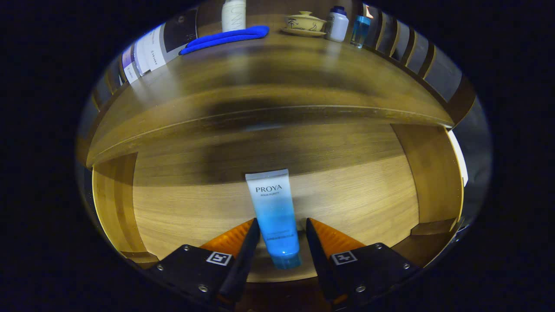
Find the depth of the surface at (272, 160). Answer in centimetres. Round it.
16 centimetres.
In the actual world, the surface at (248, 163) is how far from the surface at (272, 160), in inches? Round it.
1 inch.
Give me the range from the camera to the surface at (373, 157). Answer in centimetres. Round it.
17 centimetres.
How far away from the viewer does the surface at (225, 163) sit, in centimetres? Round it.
16 centimetres.
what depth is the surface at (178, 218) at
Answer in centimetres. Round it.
13 centimetres.
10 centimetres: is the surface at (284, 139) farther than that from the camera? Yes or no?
Yes.
